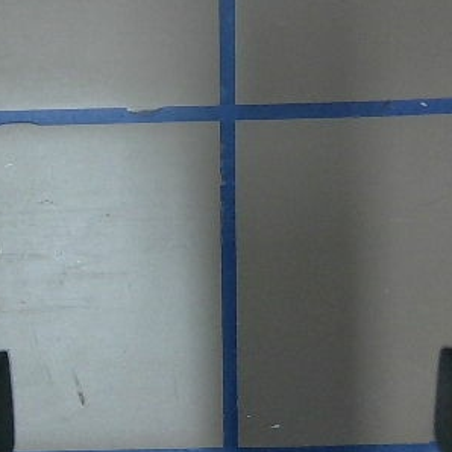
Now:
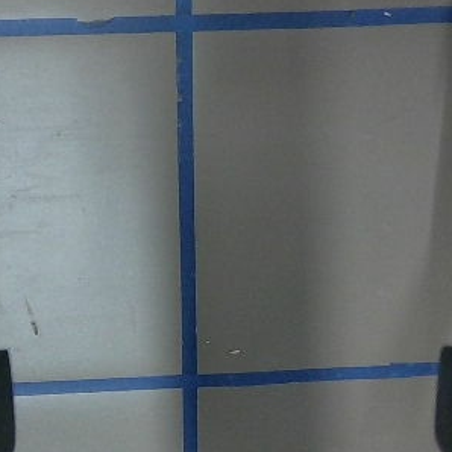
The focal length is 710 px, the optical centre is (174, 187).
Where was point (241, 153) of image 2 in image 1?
[282, 235]
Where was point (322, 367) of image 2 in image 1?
[362, 443]
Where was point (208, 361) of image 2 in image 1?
[249, 435]
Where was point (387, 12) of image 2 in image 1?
[424, 103]
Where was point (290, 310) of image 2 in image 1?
[329, 386]
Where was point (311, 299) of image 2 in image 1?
[350, 376]
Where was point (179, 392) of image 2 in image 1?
out of view
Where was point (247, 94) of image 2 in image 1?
[288, 179]
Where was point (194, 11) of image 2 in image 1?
[238, 101]
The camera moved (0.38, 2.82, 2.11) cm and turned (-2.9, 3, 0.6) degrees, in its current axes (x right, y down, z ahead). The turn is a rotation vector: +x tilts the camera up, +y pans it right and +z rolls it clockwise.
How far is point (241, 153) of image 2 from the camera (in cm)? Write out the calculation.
In image 1: (282, 235)
Lens distortion: small
Without the rotation = (282, 235) rotated by (2.9, -3, -0.6) degrees = (244, 198)
Shift in y = 198 - 153 = 45 px
Pixels from centre = 198 - 187 = 11 px
Depth = (focal length * move down - pixels from centre * move ahead) / shift = (710 * 2.82 - 11 * 2.11) / 45 = (2002.2 - 23.21) / 45 = 1978.99 / 45 = 44.0 cm
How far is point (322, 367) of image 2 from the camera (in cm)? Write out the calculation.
In image 1: (362, 443)
Lens distortion: small
Without the rotation = (362, 443) rotated by (2.9, -3, -0.6) degrees = (322, 399)
Shift in y = 399 - 367 = 32 px
Pixels from centre = 399 - 187 = 212 px
Depth = (focal length * move down - pixels from centre * move ahead) / shift = (710 * 2.82 - 212 * 2.11) / 32 = (2002.2 - 447.32) / 32 = 1554.88 / 32 = 48.6 cm
